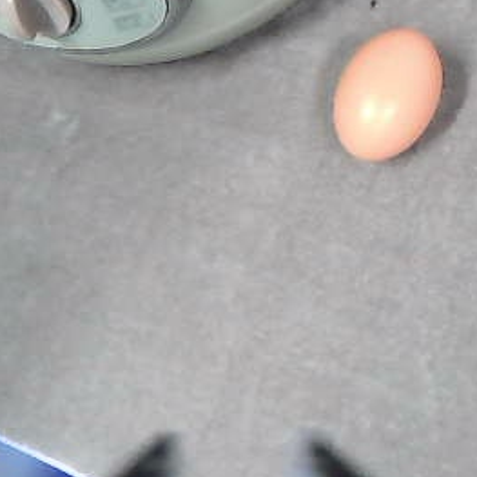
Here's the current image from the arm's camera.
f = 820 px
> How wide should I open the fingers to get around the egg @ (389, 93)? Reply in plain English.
Maybe 4.3 centimeters.
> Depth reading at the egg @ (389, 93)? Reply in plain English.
The depth is 34.0 centimeters.
